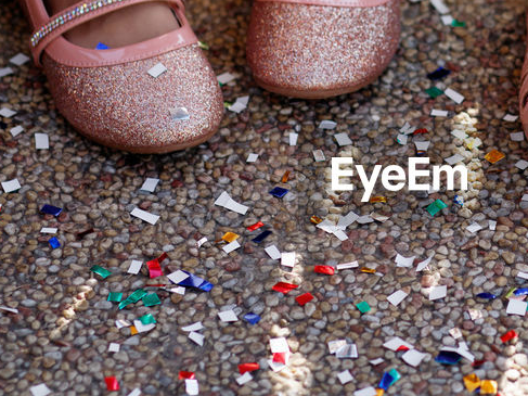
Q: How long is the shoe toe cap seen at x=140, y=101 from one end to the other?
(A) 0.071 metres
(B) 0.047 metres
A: (A)
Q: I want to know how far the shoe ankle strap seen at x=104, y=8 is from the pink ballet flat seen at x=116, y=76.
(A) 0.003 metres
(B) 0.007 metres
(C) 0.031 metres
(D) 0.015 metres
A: (C)
